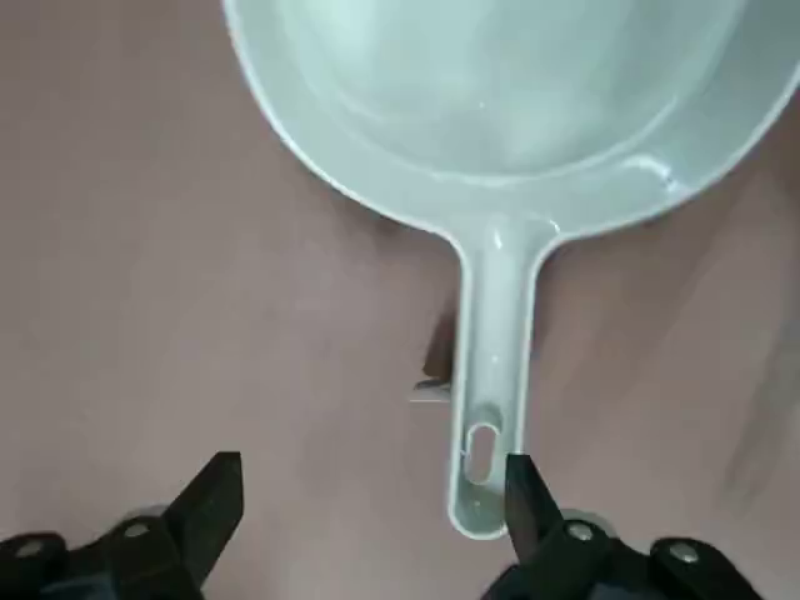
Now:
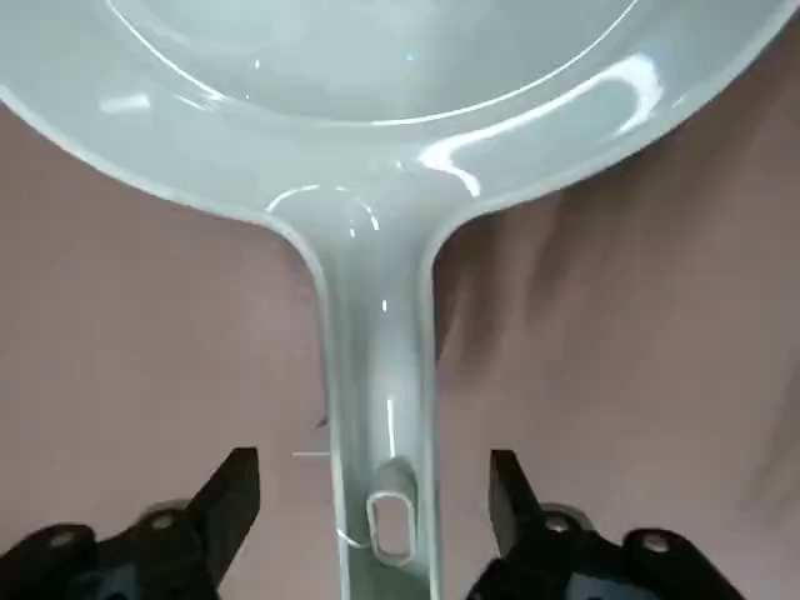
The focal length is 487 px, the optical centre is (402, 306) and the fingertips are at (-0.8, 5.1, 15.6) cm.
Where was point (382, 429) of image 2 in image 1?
[484, 380]
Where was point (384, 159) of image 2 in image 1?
[502, 202]
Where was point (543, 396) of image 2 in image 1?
[575, 377]
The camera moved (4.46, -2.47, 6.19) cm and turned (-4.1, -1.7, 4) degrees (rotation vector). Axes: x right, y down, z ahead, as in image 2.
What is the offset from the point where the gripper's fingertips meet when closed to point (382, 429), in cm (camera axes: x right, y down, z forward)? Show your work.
Same point in image 1: (484, 380)
Lens distortion: small
Corrected for the turn = (484, 380) rotated by (4.1, 1.7, -4) degrees = (502, 339)
Parallax in x = 502 - 382 = 120 px
Pixels from centre = 502 - 402 = 100 px
Depth = (focal length * move right - pixels from centre * move ahead) / parallax = (487 * 4.46 - 100 * 6.19) / 120 = (2172.02 - 619) / 120 = 1553.02 / 120 = 12.9 cm
Right of the camera = (x - centre x) * depth / focal length = (382 - 402) * 12.9 / 487 = -0.5 cm
Down from the camera = (y - centre y) * depth / focal length = (429 - 306) * 12.9 / 487 = 3.3 cm
From the fingertips = (right, down, depth) - fingertips = (-0.5, 3.3, 12.9) - (-0.8, 5.1, 15.6) = (0.3, -1.8, -2.7) cm
If I closed now, would that point be between the fingertips? no
